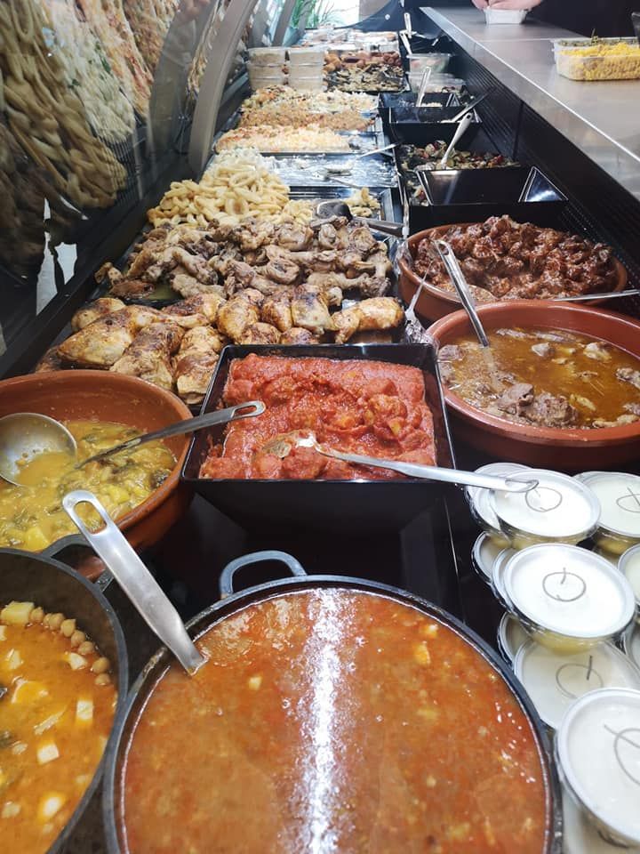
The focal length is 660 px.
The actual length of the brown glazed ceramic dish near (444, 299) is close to 33 cm.
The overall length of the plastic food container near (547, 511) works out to 9 cm.
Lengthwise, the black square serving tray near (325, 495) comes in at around 26 cm.
